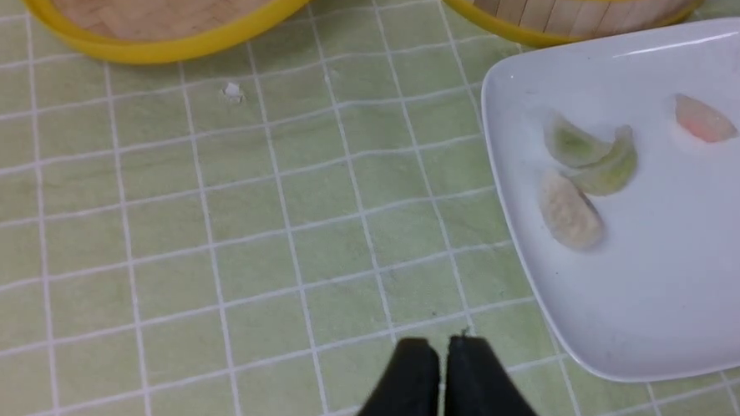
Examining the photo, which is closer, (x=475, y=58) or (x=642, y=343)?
(x=642, y=343)

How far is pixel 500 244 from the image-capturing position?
1.578 ft

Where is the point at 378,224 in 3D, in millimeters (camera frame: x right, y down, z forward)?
(6, 11, 486)

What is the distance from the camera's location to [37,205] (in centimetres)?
48.8

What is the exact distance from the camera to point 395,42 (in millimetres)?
545

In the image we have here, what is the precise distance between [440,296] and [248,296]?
0.117 m

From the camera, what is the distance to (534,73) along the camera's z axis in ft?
1.701

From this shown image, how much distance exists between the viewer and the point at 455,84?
53.2 centimetres

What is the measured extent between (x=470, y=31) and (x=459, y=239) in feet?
0.547

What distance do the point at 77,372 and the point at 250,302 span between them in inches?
4.03

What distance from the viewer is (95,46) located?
0.488 meters

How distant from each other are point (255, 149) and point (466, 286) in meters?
0.166

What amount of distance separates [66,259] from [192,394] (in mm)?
116

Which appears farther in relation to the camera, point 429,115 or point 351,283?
point 429,115

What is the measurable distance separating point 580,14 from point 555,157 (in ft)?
0.335

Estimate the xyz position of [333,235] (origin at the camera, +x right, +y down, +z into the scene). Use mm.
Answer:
(-23, 17, 483)

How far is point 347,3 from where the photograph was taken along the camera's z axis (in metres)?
0.558

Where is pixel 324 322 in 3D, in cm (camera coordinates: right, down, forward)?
(-2.7, 7.0, 46.0)

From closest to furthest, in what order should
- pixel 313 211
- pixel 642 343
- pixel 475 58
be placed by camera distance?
pixel 642 343
pixel 313 211
pixel 475 58

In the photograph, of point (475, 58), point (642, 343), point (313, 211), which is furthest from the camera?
point (475, 58)

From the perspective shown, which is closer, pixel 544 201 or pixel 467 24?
pixel 544 201

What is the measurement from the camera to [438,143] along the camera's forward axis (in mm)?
512

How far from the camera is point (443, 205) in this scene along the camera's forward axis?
49.2cm
